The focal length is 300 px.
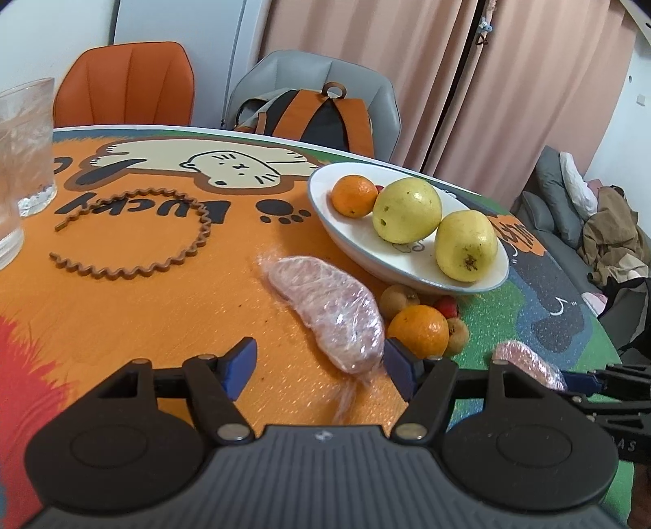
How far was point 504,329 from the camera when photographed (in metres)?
0.24

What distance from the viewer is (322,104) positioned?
0.69 metres

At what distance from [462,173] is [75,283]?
1852 mm

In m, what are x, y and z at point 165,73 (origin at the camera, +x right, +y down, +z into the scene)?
(-0.489, -0.617, 0.703)

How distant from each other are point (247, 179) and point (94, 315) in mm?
226

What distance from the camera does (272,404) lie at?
0.14m

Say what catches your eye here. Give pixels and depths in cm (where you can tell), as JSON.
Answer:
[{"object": "orange chair", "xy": [126, 81], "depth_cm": 67.2}, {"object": "small orange", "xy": [353, 195], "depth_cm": 26.9}, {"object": "white plate", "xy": [326, 212]}, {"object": "backpack", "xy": [322, 118], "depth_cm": 67.6}, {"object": "wavy wooden ring", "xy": [134, 232]}]

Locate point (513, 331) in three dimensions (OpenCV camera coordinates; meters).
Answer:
(0.179, 0.057, 0.239)

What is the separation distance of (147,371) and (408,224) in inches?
8.58

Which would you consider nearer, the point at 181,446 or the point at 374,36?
the point at 181,446

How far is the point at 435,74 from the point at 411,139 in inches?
15.38

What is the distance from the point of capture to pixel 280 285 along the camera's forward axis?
0.20 meters

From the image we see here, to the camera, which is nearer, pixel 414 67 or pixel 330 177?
pixel 330 177

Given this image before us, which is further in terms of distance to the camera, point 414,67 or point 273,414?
point 414,67

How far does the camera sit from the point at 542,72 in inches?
44.81

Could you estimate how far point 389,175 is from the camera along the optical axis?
341mm

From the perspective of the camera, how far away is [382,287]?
23.6 cm

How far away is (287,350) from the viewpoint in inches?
6.81
